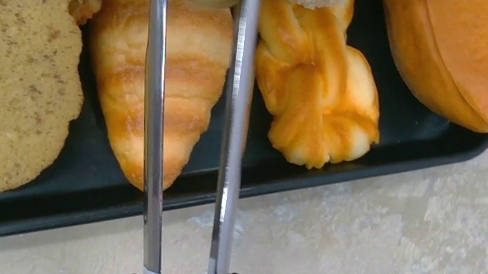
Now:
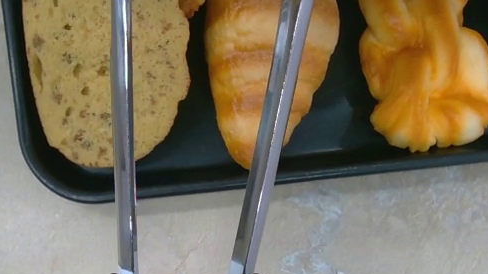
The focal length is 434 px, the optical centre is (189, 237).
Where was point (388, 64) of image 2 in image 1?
[283, 80]
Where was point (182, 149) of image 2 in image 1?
[71, 173]
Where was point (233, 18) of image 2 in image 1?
[123, 27]
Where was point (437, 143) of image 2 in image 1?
[330, 160]
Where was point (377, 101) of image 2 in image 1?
[273, 117]
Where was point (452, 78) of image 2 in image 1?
[341, 95]
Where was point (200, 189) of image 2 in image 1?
[95, 218]
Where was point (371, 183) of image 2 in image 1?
[270, 199]
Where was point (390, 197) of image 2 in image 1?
[288, 212]
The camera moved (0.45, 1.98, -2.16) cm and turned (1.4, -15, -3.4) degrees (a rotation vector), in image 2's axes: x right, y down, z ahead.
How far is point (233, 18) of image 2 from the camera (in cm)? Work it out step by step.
Match in image 1: (123, 27)
Lens distortion: small
Corrected for the turn = (123, 27) rotated by (-1.4, 15, 3.4) degrees = (249, 40)
Disparity in y = 40 - 18 = 22 px
Pixels from centre = 40 - 237 = -197 px
Depth = (focal length * move down - pixels from centre * move ahead) / disparity = (434 * 1.98 - (-197) * (-2.16)) / 22 = (859.32 - 425.52) / 22 = 433.8 / 22 = 19.7 cm
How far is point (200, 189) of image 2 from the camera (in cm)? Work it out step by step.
Match in image 1: (95, 218)
Lens distortion: small
Corrected for the turn = (95, 218) rotated by (-1.4, 15, 3.4) degrees = (211, 227)
Disparity in y = 227 - 189 = 38 px
Pixels from centre = 227 - 237 = -10 px
Depth = (focal length * move down - pixels from centre * move ahead) / disparity = (434 * 1.98 - (-10) * (-2.16)) / 38 = (859.32 - 21.6) / 38 = 837.72 / 38 = 22.0 cm
